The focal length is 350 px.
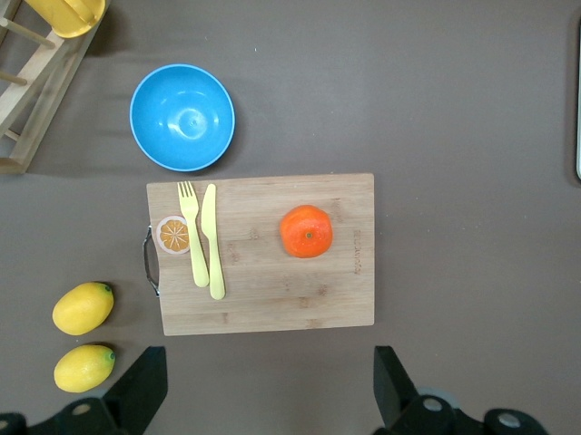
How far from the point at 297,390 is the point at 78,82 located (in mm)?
574

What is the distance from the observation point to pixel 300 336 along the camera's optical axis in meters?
0.56

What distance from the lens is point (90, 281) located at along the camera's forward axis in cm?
53.9

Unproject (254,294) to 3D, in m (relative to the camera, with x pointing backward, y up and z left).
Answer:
(-0.538, -0.113, 0.059)

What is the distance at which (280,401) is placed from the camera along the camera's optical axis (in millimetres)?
583

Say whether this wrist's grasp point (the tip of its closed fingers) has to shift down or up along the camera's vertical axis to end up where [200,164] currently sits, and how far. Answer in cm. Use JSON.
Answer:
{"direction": "up", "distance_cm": 13.9}

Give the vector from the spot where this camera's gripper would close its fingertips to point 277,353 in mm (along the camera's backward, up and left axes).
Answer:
(-405, -153, 16)

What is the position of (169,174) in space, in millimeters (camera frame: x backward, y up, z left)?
(-516, 69, 182)

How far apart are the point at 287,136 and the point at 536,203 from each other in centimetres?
39.9

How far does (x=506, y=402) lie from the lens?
0.60m

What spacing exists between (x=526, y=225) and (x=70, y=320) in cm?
69.5

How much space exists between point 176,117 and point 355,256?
32.7 cm

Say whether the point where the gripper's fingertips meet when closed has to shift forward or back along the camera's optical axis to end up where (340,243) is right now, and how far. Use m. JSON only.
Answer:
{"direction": "forward", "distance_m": 0.364}

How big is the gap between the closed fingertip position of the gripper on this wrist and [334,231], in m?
0.37

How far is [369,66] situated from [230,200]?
27.8 centimetres

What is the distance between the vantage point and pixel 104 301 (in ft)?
1.68

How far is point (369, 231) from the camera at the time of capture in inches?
20.74

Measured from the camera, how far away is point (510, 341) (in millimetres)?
579

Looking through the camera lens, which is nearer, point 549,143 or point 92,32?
point 92,32

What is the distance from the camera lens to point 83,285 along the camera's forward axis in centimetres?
51.6

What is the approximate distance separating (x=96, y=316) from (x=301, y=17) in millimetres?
517

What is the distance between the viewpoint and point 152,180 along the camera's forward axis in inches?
20.36

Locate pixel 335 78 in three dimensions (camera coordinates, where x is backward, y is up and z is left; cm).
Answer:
(-50.3, 20.5, -6.0)

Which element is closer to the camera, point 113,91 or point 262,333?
point 113,91
